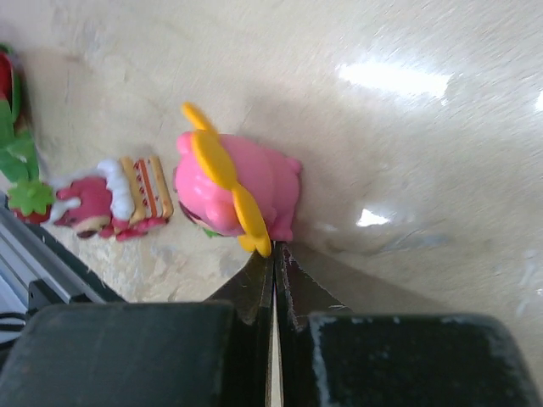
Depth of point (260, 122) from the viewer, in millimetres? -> ~154 millimetres
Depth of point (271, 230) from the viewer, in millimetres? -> ~133 millimetres
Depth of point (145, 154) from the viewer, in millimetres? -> ~210 millimetres
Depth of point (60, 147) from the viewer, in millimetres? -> ~282 millimetres
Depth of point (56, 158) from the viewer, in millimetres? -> ~290 millimetres
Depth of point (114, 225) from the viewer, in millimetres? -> ~184 millimetres
